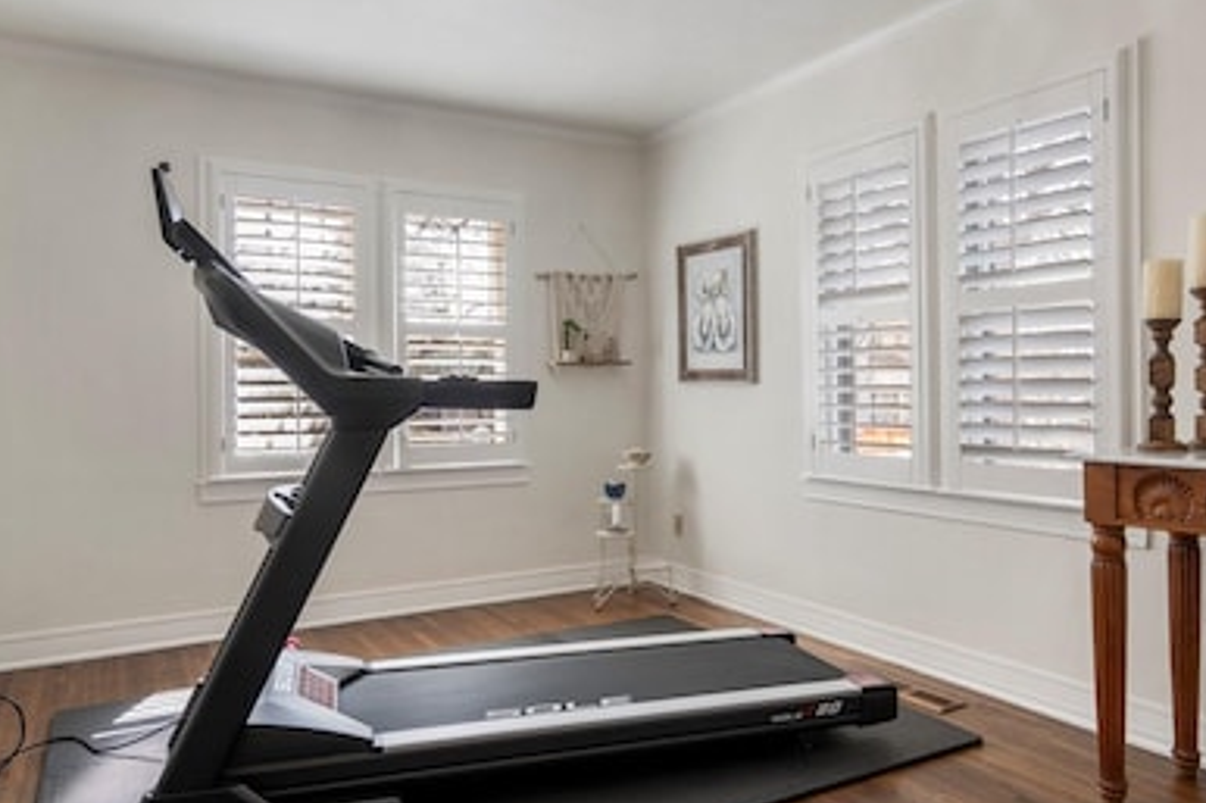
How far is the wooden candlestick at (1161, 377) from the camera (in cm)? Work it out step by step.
Endpoints: (1161, 318), (1161, 452)
True span ≈ 34.9 cm
Span in the image = 452 - 318 = 134 px
Focal length ≈ 910 px
Distance = focal length × true span / span in the image = 910 × 34.9 / 134 = 237.0 cm
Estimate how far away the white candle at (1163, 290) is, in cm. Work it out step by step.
Endpoints: (1163, 258), (1163, 321)
True span ≈ 16.4 cm
Span in the image = 321 - 258 = 63 px
Distance = focal length × true span / span in the image = 910 × 16.4 / 63 = 236.9 cm
